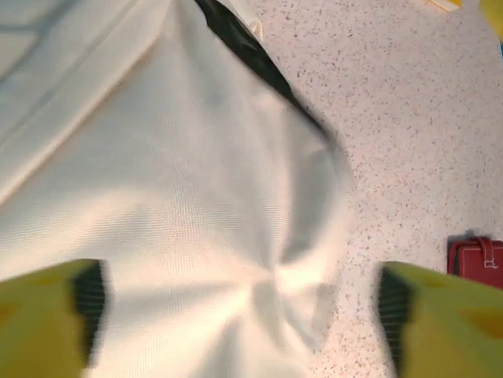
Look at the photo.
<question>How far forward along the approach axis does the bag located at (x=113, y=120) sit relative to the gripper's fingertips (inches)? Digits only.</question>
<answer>4.9</answer>
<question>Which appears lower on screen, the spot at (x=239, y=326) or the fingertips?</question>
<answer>the spot at (x=239, y=326)</answer>
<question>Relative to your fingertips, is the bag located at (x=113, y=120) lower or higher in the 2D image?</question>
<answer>higher</answer>
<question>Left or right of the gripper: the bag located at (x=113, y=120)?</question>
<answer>left</answer>
